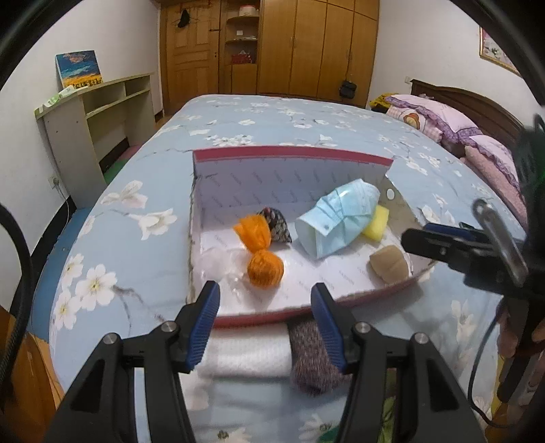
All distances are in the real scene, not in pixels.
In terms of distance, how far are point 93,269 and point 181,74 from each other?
3368mm

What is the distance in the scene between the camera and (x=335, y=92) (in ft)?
7.499

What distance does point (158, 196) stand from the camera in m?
0.298

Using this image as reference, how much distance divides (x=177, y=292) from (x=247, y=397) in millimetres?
122

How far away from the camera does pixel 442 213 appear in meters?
0.342

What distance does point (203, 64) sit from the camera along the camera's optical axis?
7.347 ft

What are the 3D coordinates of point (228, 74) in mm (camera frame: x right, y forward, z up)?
(-489, 2290, 2223)

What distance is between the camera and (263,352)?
14.8cm

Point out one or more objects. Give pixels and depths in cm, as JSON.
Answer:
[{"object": "floral blue bed", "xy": [273, 112], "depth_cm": 72.0}]

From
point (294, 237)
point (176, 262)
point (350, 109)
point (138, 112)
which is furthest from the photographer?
point (138, 112)

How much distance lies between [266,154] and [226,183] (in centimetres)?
6.3

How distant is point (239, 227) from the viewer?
18.9cm

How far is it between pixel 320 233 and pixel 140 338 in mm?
190

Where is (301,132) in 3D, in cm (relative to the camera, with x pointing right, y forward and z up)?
(11.1, 55.8, 29.6)

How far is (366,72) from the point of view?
2.029m

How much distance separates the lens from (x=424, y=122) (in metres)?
0.913

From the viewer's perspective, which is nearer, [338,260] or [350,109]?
[338,260]

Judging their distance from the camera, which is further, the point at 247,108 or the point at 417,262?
the point at 247,108
